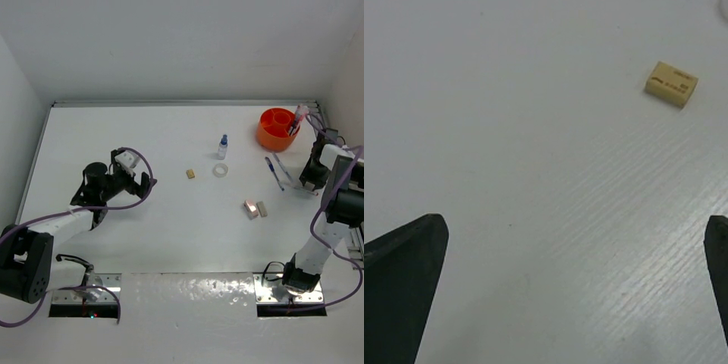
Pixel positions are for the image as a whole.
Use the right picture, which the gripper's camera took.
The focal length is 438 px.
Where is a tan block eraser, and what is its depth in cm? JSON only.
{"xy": [672, 83], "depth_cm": 31.0}
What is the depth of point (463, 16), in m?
0.351
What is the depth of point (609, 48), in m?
0.338
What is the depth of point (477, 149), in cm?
30.0
